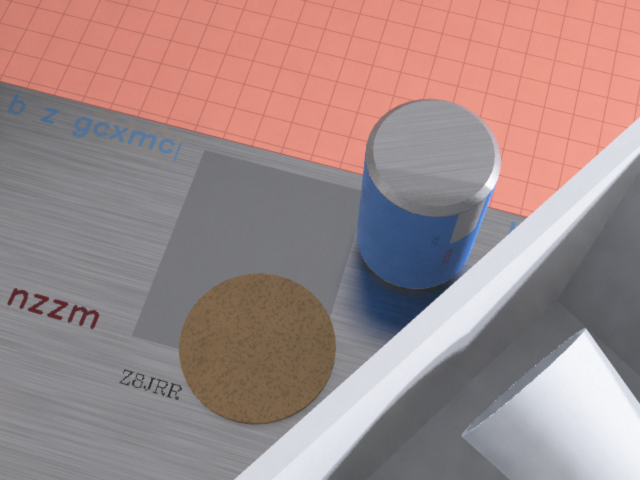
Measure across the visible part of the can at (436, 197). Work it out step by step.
Physical span ≈ 7.2 cm
Endpoints: (363, 170), (483, 215)
Span in pixels = √((483 − 363)² + (215 − 170)²) = 128 px
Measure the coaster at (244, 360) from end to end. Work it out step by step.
Physical span ≈ 9.5 cm
Endpoints: (202, 403), (312, 294)
Span in pixels = √((312 − 202)² + (403 − 294)²) = 155 px
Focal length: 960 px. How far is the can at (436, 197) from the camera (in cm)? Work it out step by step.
Depth = focal length × physical span ÷ span in pixels = 960 × 7.2 ÷ 128 = 54.0 cm
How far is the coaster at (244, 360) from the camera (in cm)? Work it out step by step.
Depth = focal length × physical span ÷ span in pixels = 960 × 9.5 ÷ 155 = 58.8 cm
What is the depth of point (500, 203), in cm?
166.8
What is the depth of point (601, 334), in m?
0.582
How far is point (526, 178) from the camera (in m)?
1.690
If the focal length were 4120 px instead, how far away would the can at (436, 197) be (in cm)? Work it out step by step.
Depth = focal length × physical span ÷ span in pixels = 4120 × 7.2 ÷ 128 = 231.8 cm
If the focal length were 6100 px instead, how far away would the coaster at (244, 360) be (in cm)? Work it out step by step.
Depth = focal length × physical span ÷ span in pixels = 6100 × 9.5 ÷ 155 = 373.9 cm
